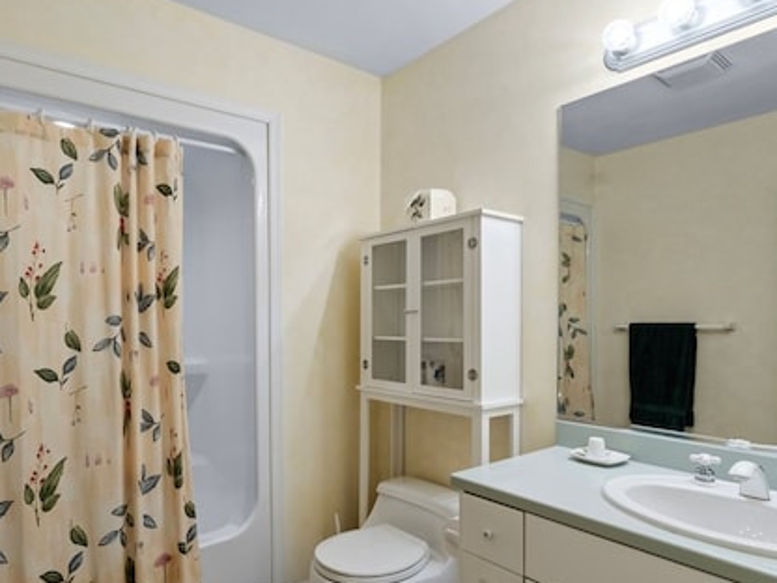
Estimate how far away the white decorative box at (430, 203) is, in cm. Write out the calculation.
Endpoints: (404, 208), (456, 200)
Real size ≈ 21.7 cm
Size in pixels = √((456 - 404)² + (208 - 200)²) = 53 px
Focal length ≈ 530 px
Distance from the camera = focal length × real size / size in pixels = 530 × 21.7 / 53 = 217.0 cm
